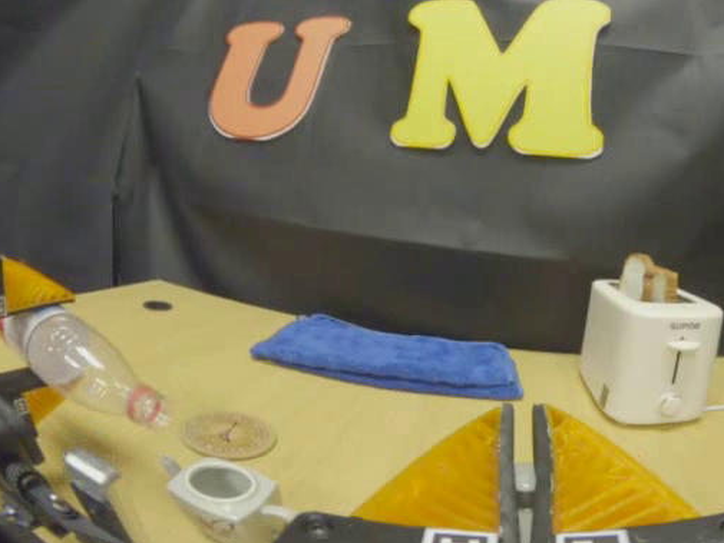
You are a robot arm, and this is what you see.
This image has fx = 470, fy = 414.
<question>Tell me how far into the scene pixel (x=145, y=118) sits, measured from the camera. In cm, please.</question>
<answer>99.2 cm</answer>
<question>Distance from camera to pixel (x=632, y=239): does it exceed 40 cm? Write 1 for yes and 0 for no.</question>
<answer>1</answer>
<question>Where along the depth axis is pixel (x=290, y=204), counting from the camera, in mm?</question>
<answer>896 mm</answer>
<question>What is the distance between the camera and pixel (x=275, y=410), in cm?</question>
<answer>52.8 cm</answer>
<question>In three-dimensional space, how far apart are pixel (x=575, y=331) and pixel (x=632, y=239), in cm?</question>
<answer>19.7 cm</answer>
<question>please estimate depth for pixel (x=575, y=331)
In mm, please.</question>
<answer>702 mm</answer>
